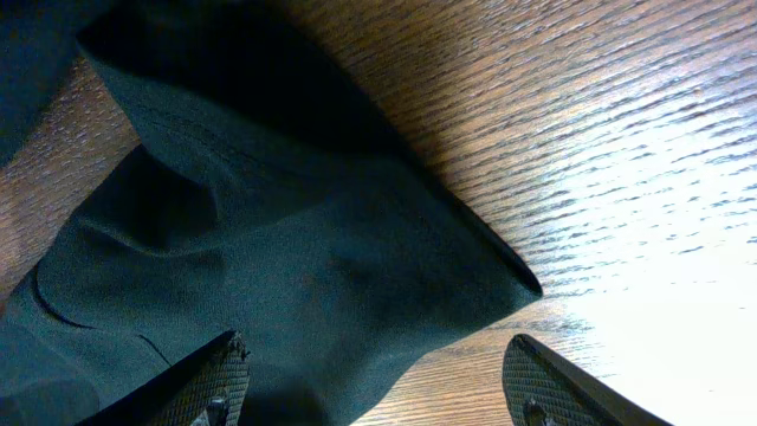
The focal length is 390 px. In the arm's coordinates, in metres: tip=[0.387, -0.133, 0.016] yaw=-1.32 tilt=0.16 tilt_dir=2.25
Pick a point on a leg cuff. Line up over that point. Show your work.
Leg cuff: pixel (474, 266)
Going straight down, the gripper lands at: (384, 298)
Error right in the image ≈ 0.024 m
Error up in the image ≈ 0.013 m
Image right, in the arm's axes = (cos(yaw), sin(yaw)) = (cos(-1.32), sin(-1.32)) = (0.248, -0.969)
Image up, in the arm's axes = (-sin(yaw), cos(yaw)) = (0.969, 0.248)
Move = error right * image right + error up * image up = 0.024 * (0.248, -0.969) + 0.013 * (0.969, 0.248) = (0.019, -0.020) m
New position = tip + move = (0.387, -0.133) + (0.019, -0.020) = (0.406, -0.153) m
Length of the move = sqrt(0.019^2 + (-0.020)^2) = 0.028 m
Lined up before moving (within 0.02 m)? 0.028 >= 0.02, so no
